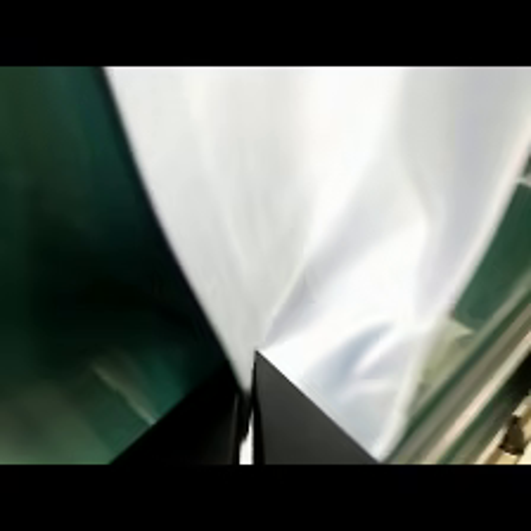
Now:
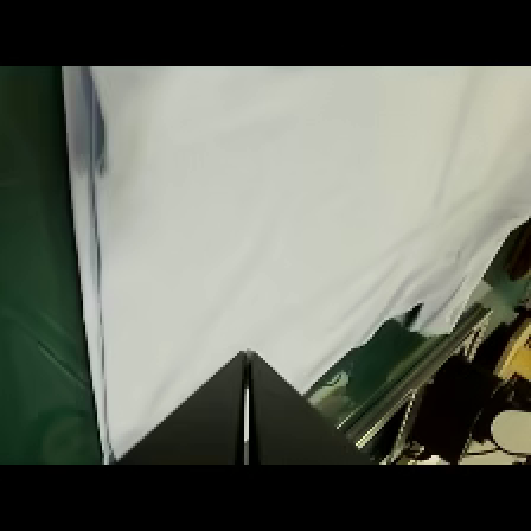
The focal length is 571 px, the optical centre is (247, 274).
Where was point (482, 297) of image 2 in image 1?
out of view
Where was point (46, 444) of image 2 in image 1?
out of view
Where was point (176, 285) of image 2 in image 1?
out of view
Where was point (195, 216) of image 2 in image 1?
out of view
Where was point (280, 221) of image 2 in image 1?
out of view
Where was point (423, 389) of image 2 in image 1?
out of view
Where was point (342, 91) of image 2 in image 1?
out of view
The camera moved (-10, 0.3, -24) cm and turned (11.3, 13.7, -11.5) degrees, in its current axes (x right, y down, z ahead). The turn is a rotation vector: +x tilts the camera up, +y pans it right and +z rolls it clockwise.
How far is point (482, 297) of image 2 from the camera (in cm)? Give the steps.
Match in image 1: out of view, so can't triangulate
Depth ≈ 79.3 cm
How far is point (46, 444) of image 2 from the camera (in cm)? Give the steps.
Match in image 1: out of view, so can't triangulate
Depth ≈ 26.6 cm
